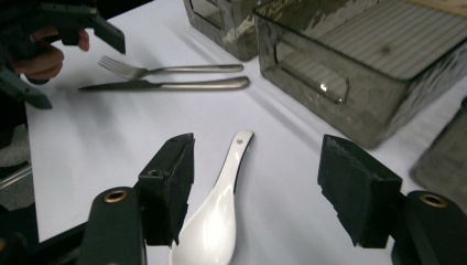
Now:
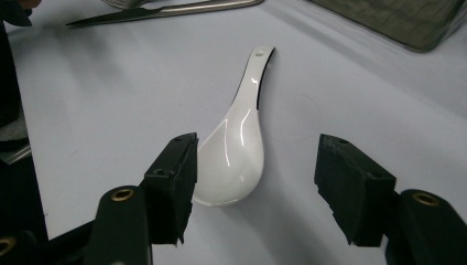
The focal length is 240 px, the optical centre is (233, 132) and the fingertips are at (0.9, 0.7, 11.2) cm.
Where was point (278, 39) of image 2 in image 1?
[257, 124]
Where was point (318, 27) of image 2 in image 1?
[291, 116]
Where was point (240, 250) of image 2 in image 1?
out of view
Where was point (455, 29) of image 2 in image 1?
[393, 131]
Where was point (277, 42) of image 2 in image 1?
[256, 128]
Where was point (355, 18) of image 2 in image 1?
[319, 112]
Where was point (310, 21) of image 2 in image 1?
[284, 110]
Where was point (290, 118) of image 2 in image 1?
[261, 201]
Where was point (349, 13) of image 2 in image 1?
[315, 108]
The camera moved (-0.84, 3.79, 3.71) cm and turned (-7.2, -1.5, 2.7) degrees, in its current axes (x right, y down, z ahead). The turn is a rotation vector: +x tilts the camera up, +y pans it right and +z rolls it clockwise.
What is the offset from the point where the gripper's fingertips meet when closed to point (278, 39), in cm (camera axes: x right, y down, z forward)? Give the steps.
Match in image 1: (257, 124)
Lens distortion: small
With the camera's turn undone = (257, 124) rotated by (7.2, 1.5, -2.7) degrees = (263, 92)
Parallax in y = 92 − 39 = 53 px
Pixels from centre = 92 − 132 = -40 px
Depth = (focal length × move down − pixels from centre × move ahead) / parallax = (240 × 3.79 − (-40) × 3.71) / 53 = (909.6 − (-148.4)) / 53 = 1058 / 53 = 20.0 cm
Right of the camera = (x − centre x) × depth / focal length = (278 − 233) × 20.0 / 240 = 3.8 cm
Down from the camera = (y − centre y) × depth / focal length = (39 − 132) × 20.0 / 240 = -7.8 cm
Offset = (right, down, depth) − fingertips = (3.8, -7.8, 20.0) − (0.9, 0.7, 11.2) = (2.9, -8.5, 8.8) cm
Between the fingers? no
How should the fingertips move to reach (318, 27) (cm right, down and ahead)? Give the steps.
Match in image 1: (291, 116)
Lens distortion: small
With the camera's turn undone = (291, 116) rotated by (7.2, 1.5, -2.7) degrees = (297, 82)
Parallax in y = 82 − 27 = 55 px
Pixels from centre = 82 − 132 = -50 px
Depth = (focal length × move down − pixels from centre × move ahead) / parallax = (240 × 3.79 − (-50) × 3.71) / 55 = (909.6 − (-185.5)) / 55 = 1095.1 / 55 = 19.9 cm
Right of the camera = (x − centre x) × depth / focal length = (318 − 233) × 19.9 / 240 = 7.0 cm
Down from the camera = (y − centre y) × depth / focal length = (27 − 132) × 19.9 / 240 = -8.7 cm
Offset = (right, down, depth) − fingertips = (7.0, -8.7, 19.9) − (0.9, 0.7, 11.2) = (6.1, -9.4, 8.7) cm
Between the fingers? no
